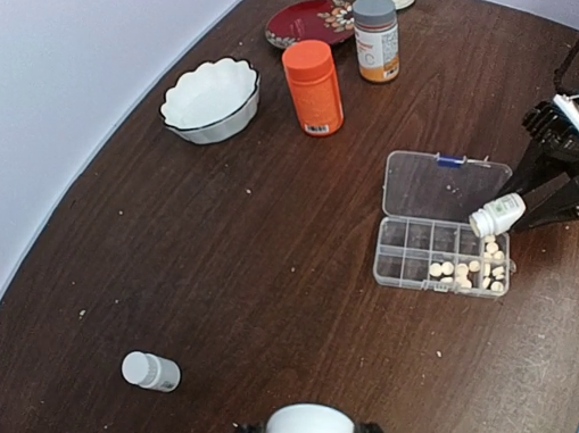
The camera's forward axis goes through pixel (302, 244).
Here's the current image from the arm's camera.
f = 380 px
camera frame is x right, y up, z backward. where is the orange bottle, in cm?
(0.5, 17.5, -35.5)
